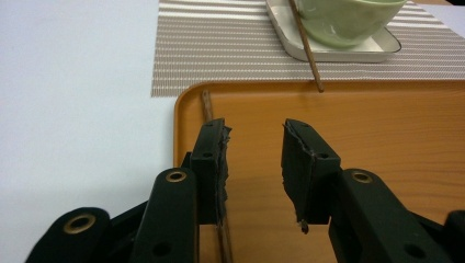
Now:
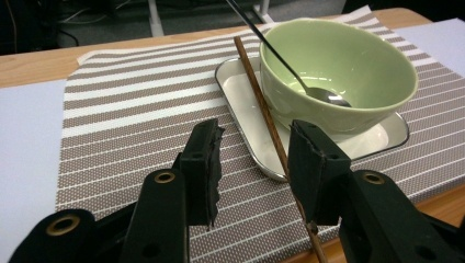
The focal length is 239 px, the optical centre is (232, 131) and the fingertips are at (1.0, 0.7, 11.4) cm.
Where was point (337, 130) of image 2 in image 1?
[354, 31]
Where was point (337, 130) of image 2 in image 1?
[354, 31]
